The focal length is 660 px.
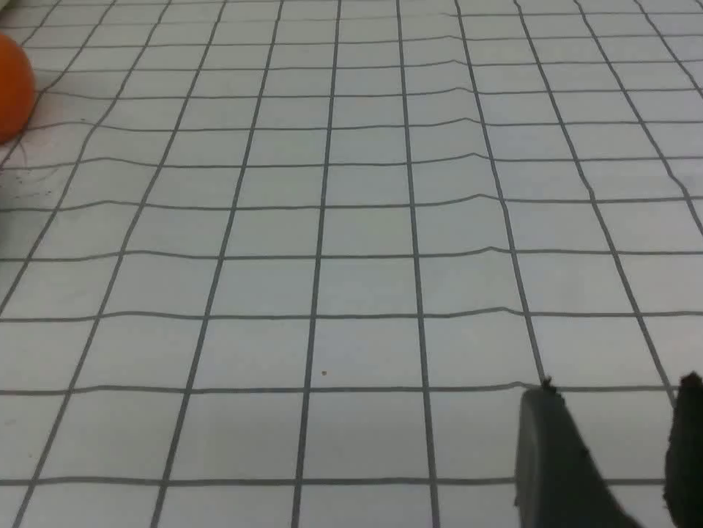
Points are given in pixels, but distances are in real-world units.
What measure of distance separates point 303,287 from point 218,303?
0.040 metres

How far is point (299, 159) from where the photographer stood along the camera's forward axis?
39.0cm

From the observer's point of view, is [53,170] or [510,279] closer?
[510,279]

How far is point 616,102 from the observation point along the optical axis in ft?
1.387

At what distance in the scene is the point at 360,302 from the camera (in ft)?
0.992

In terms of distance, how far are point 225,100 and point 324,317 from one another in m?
0.213

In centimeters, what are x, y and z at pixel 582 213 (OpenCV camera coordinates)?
(11.9, -2.6, 34.3)

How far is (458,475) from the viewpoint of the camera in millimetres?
238

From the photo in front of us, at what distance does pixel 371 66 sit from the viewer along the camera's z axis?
47.3 centimetres

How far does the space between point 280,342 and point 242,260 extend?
0.189 feet

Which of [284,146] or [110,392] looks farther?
[284,146]

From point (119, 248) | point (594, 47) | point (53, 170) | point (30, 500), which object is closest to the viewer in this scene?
point (30, 500)

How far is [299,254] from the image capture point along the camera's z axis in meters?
0.328

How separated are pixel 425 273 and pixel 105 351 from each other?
14.7cm

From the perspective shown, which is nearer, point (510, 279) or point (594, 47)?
point (510, 279)

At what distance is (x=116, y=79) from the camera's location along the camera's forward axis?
18.60 inches

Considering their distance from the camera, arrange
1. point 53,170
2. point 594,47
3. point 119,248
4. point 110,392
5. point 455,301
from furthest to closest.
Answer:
point 594,47 → point 53,170 → point 119,248 → point 455,301 → point 110,392

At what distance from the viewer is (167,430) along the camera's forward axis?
0.840 feet

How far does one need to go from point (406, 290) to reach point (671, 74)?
0.272m

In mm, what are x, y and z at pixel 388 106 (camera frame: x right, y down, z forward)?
(24, -102, 431)

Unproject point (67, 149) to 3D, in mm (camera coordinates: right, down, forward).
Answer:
(-172, -69, 406)

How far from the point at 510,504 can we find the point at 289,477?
0.258ft

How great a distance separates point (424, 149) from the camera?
0.393 m
